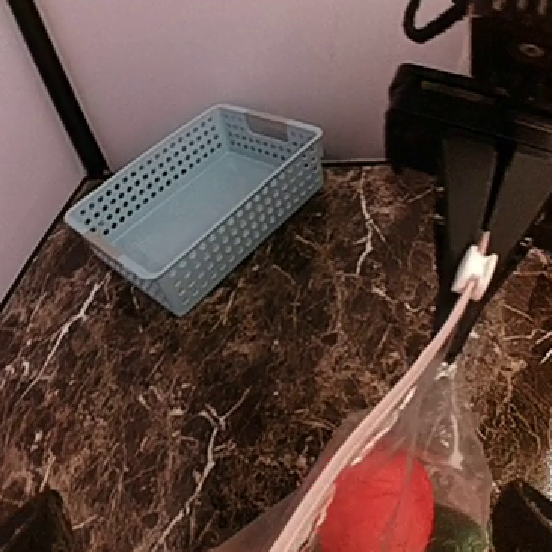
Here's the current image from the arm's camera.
Operator: Please estimate how far the white plastic slider lies ahead of the gripper tips along its pointing axis. Round it. Reply in plain English.
Robot: 3 inches in the pointing direction.
Operator: Would you say the white plastic slider is left or right of the gripper? Reply in plain English.
Robot: The answer is right.
